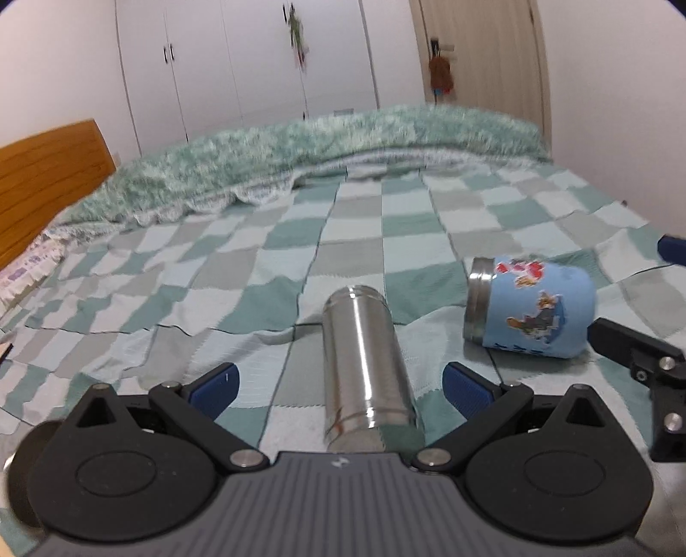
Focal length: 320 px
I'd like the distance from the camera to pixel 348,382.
20.4 centimeters
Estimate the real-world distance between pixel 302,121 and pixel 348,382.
91.0 centimeters
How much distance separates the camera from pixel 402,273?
38.7 centimeters
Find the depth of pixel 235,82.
166.3 centimeters
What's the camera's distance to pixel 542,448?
5.4 centimeters
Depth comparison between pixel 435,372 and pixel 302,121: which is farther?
Pixel 302,121
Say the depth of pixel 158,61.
153.5 centimeters
